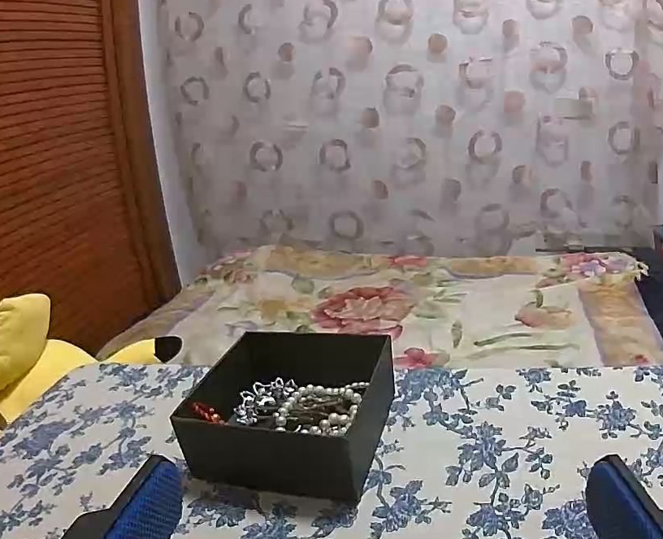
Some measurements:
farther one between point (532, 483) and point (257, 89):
Point (257, 89).
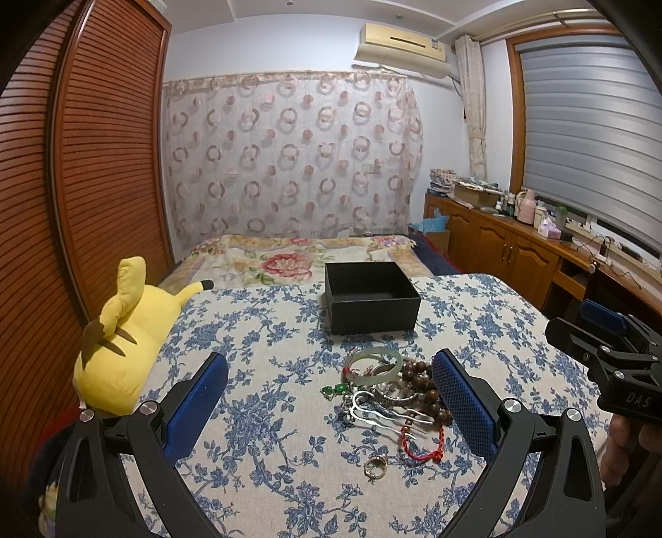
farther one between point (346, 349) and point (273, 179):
Point (273, 179).
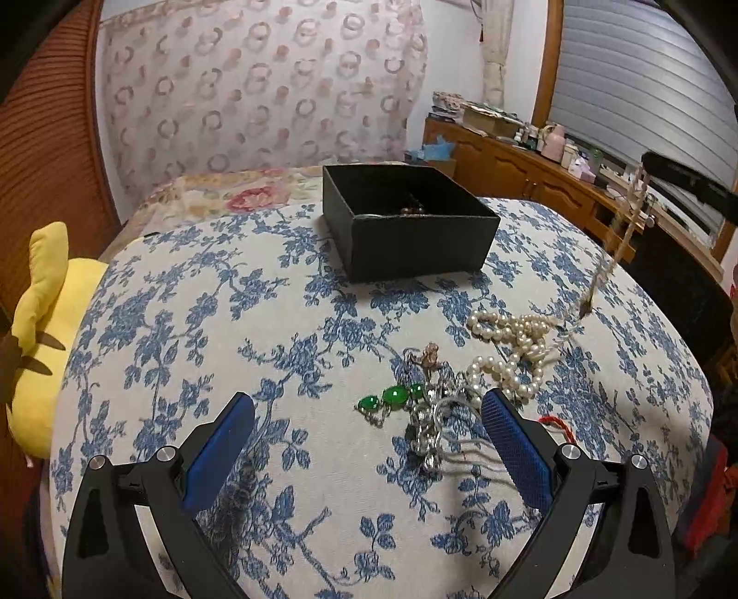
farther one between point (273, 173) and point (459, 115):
Point (459, 115).
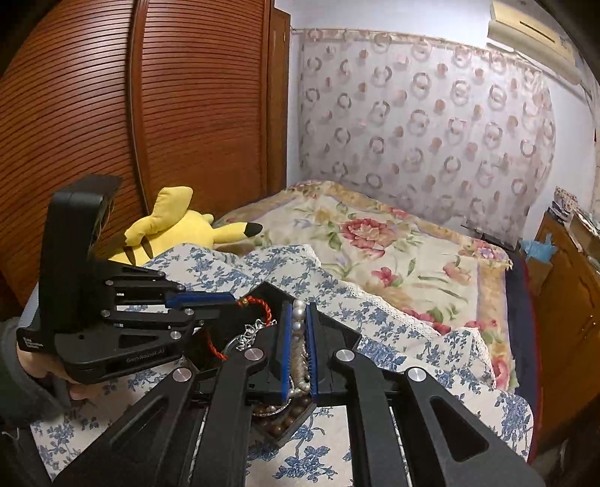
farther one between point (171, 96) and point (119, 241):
Point (171, 96).
